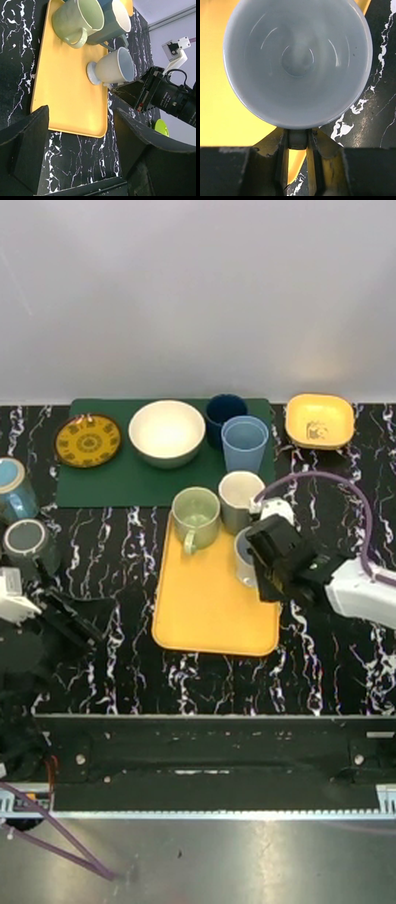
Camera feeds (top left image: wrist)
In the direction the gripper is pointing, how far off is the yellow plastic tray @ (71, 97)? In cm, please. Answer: 16.0 centimetres
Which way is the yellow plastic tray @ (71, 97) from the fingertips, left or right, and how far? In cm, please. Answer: 2.9 centimetres to the left
